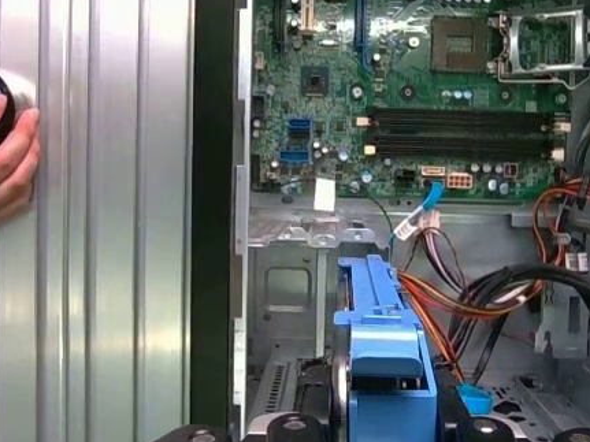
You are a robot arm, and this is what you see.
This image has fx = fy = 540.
Q: Could you tell me how far apart pixel (122,308) and the disk at pixel (383,404) really are?
A: Approximately 14.4 inches.
Q: What depth would a depth sensor at the camera report for pixel (122,308)?
A: Approximately 18.1 inches.
Q: Determine the distance from pixel (51,262) to pixel (571,81).
A: Approximately 17.1 inches.
Q: Distance of the disk at pixel (383,404) from the lens?
A: Approximately 5.2 inches.
Q: Depth estimate for pixel (13,318), please.
A: Approximately 18.2 inches.
